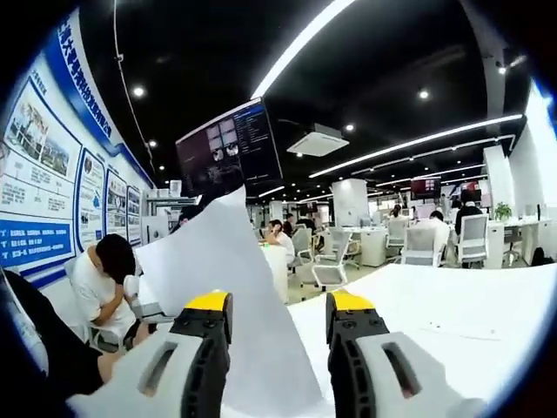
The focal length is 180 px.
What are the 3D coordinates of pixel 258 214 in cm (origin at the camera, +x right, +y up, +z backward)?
(-62.4, -8.7, -549.0)

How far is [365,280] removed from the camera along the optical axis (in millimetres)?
813

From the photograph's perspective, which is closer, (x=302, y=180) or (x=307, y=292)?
(x=307, y=292)

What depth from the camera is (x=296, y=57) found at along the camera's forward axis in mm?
1273

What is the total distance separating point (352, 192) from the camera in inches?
201.48

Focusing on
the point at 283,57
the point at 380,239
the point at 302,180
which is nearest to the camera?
the point at 283,57

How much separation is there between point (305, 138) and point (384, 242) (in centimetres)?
263.6

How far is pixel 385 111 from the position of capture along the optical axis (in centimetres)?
257.0

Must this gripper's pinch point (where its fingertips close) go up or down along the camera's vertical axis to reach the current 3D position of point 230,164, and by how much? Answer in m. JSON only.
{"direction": "up", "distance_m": 0.272}

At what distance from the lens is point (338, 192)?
5232 mm

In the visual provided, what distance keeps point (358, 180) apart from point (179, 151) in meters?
5.234

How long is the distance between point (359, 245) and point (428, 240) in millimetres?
1972

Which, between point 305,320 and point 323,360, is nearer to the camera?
point 323,360

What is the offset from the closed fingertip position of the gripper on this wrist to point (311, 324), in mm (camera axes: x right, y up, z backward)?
(90, -299, -366)

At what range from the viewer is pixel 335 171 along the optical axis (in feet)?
16.773

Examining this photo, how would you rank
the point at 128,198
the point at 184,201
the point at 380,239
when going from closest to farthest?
the point at 128,198 → the point at 380,239 → the point at 184,201

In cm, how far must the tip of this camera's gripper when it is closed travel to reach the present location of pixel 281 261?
223.7

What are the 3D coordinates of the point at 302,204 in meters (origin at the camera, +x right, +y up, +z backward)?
(0.671, 0.215, -5.187)

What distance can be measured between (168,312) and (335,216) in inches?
209.47

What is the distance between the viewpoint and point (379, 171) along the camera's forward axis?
5175 mm

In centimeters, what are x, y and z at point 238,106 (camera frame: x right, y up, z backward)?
(-17.3, 45.6, -68.9)

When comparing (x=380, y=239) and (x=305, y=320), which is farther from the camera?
(x=380, y=239)

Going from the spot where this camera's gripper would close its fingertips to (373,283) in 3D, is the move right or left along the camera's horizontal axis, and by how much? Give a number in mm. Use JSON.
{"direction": "right", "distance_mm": 446}

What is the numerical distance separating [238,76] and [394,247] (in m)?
4.056

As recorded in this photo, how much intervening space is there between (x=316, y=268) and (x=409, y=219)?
9.593 feet

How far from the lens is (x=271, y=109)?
2728 millimetres

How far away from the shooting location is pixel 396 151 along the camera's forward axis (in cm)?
407.8
